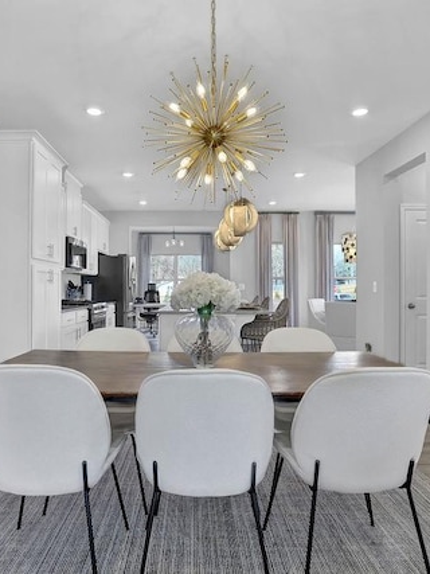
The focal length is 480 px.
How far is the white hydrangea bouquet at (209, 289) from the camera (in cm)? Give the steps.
Edges: (171, 293), (240, 295)
Real size ≈ 29.4 cm
Size in pixels = √((240 - 171)² + (295 - 293)²) = 69 px
Depth = focal length × real size / size in pixels = 480 × 29.4 / 69 = 204.5 cm
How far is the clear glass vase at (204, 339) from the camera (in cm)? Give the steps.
Edges: (181, 318), (214, 363)
Real size ≈ 24.6 cm
Size in pixels = √((214 - 181)² + (363 - 318)²) = 56 px
Depth = focal length × real size / size in pixels = 480 × 24.6 / 56 = 210.9 cm
